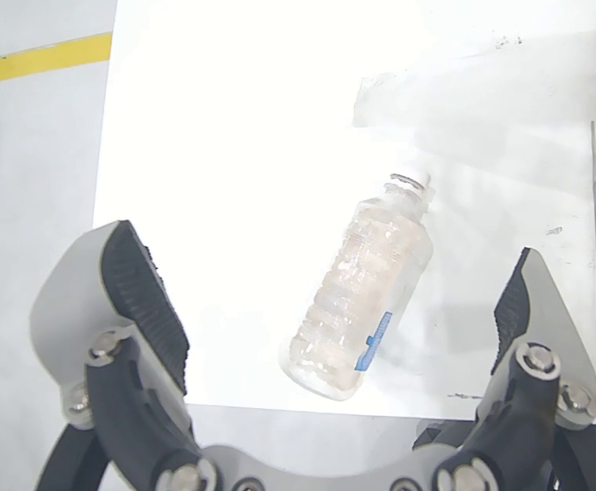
Operator: What is the distance between the camera and the counter at (281, 13)?
Robot: 36.7 cm
Operator: Determine whether the spot at (93, 114) or the spot at (268, 424) is closer to the camera.
Robot: The spot at (268, 424)
Operator: Which of the spot at (352, 460) or the spot at (229, 387) is the shorter distance from the camera?
Robot: The spot at (229, 387)
Operator: Relative to the camera, is the spot at (242, 126) farther off than the spot at (324, 450)? Write 1 for yes and 0 for no.
Robot: 0
Operator: What is the depth value of the spot at (155, 229)?
Robot: 37.8 cm
